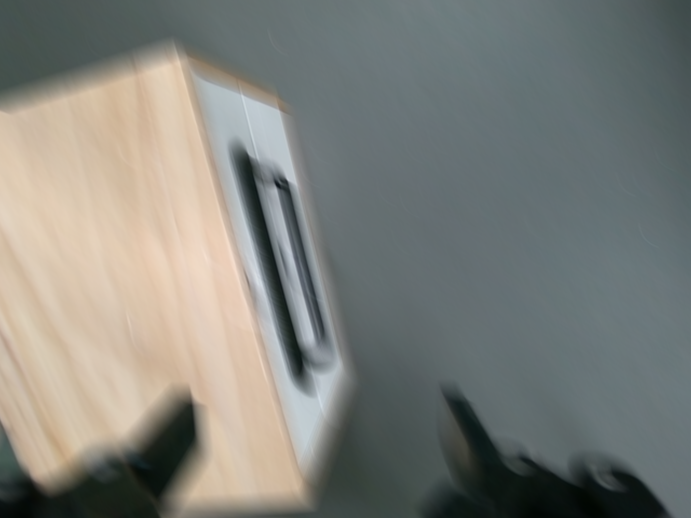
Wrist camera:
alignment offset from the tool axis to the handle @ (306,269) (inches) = 1.0 to the left, 1.6 up
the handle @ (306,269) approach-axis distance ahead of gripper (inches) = 7.3
